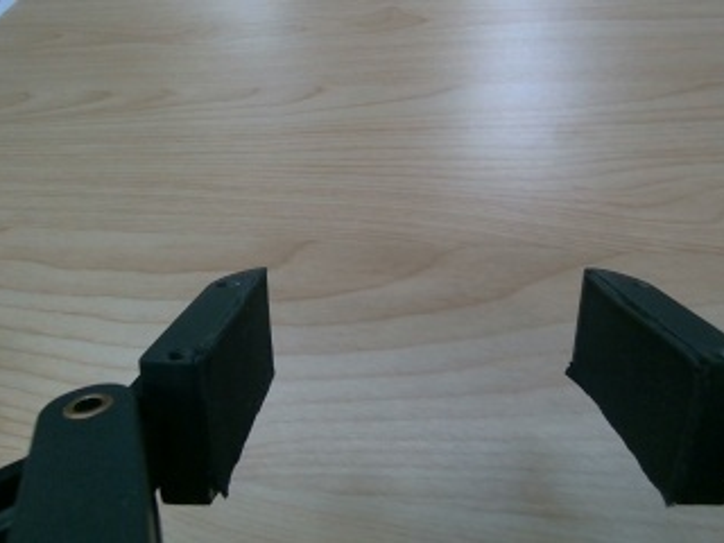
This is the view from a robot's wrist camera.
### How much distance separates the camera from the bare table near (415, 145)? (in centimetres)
20.8 cm

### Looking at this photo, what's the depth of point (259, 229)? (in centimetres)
19.3 cm

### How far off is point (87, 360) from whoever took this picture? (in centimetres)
17.0 cm

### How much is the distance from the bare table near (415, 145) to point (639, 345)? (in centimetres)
14.8 cm

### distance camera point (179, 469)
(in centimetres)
7.2 cm

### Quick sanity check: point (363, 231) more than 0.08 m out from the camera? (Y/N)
Y

